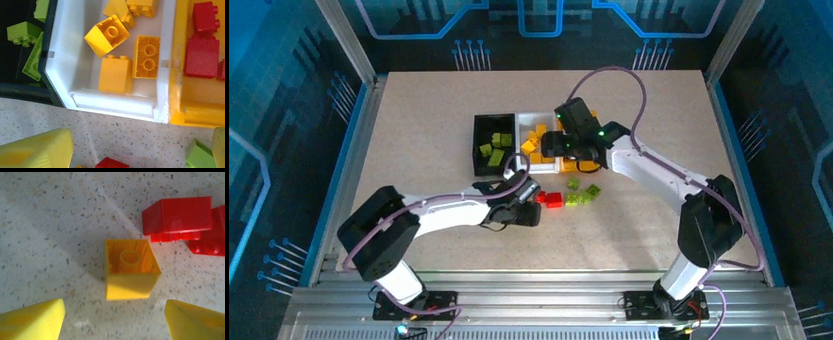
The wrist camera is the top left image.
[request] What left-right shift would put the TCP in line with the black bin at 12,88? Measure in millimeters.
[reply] left by 159
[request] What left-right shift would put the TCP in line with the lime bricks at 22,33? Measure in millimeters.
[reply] left by 158
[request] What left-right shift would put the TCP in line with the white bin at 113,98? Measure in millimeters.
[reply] left by 29
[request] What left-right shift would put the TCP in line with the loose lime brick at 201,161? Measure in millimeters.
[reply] right by 60
